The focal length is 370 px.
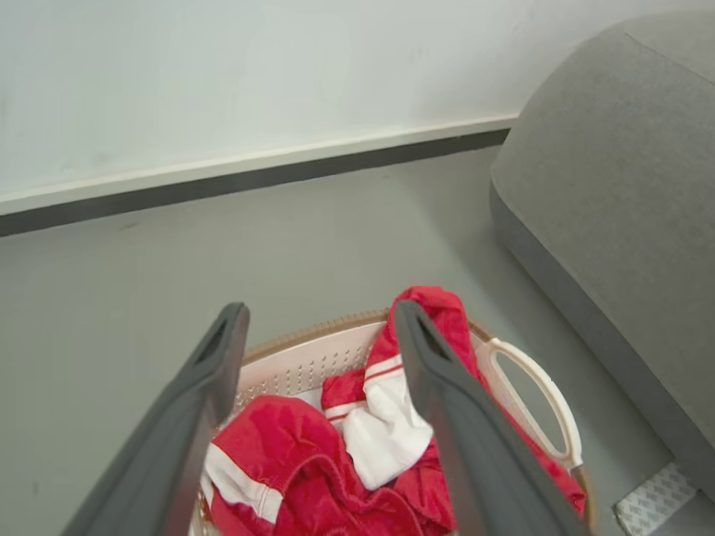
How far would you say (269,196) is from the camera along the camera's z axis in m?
0.636

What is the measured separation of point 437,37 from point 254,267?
450mm

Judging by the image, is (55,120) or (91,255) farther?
(91,255)

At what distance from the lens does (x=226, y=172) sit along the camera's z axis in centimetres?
57.5

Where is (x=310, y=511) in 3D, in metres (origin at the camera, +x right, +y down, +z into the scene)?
(-0.037, 0.194, 0.274)

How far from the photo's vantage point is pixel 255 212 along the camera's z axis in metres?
0.606

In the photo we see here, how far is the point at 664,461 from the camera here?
1.515ft

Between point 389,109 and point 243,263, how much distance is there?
365 mm

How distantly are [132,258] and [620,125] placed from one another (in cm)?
62.6

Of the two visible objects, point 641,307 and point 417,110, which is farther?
point 417,110

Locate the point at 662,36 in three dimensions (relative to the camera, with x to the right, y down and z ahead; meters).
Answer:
(0.303, -0.230, 0.385)

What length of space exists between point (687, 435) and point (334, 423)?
0.379m

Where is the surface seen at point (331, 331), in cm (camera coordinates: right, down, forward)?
(-2.4, 5.8, 32.8)

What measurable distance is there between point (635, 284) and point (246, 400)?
0.415 meters

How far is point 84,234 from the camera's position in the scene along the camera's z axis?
1.702 ft

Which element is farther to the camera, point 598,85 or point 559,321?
point 559,321

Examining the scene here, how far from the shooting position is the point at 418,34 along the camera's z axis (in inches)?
22.04

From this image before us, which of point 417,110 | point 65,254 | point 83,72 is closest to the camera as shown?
point 83,72

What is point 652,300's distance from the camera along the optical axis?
0.394 meters

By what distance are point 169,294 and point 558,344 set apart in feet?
1.836

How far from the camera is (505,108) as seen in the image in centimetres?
77.2

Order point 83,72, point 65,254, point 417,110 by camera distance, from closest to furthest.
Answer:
point 83,72, point 65,254, point 417,110

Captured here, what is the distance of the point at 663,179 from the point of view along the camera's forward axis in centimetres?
36.7
